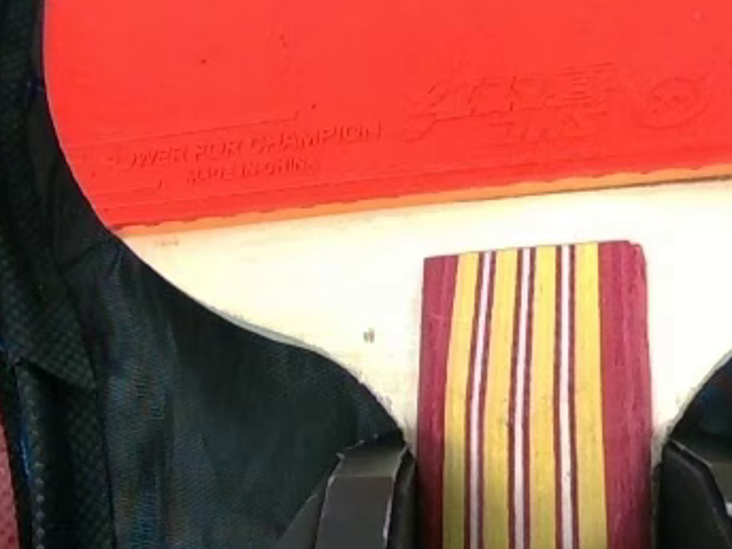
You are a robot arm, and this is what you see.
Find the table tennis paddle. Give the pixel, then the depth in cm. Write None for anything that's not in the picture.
(564, 15), 10.7 cm
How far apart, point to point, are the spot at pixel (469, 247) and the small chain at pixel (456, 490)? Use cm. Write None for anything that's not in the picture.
None
